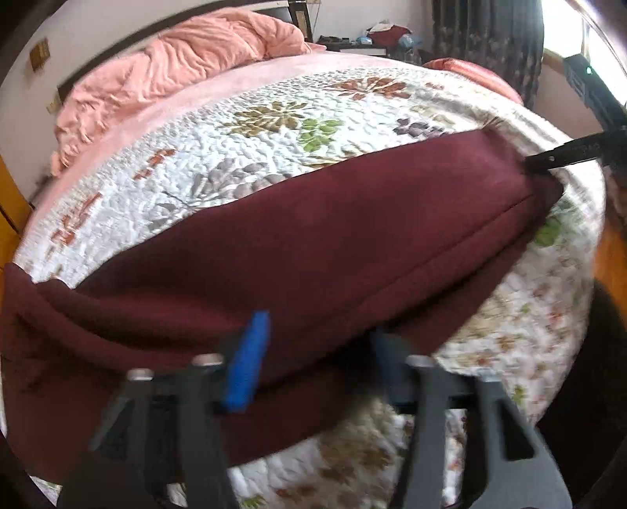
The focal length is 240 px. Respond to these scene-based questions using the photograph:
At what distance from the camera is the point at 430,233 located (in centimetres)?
13.7

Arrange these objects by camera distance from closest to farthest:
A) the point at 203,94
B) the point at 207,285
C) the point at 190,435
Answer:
the point at 190,435 < the point at 207,285 < the point at 203,94

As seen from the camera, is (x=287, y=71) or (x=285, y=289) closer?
(x=285, y=289)

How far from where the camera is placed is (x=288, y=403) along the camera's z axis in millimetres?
107

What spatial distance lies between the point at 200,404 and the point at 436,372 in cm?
7.5

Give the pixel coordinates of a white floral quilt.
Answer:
[274,156]

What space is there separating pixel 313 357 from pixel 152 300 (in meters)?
0.10

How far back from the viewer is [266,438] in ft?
0.31

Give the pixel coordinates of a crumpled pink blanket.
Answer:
(196,59)

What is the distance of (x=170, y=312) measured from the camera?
0.390 ft

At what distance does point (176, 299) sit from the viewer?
12.4 cm

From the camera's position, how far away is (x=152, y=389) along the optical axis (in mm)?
55

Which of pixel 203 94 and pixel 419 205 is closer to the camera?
pixel 419 205

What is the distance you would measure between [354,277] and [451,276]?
60 mm

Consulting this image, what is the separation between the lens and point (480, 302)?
0.13m

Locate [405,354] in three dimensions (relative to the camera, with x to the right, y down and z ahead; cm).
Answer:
(3.3, 3.5, 7.9)

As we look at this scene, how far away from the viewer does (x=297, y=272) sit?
129mm

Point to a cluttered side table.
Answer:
(372, 39)

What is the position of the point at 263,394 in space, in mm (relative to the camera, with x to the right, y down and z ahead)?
(-26, 70, 109)

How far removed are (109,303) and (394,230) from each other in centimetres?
19.1
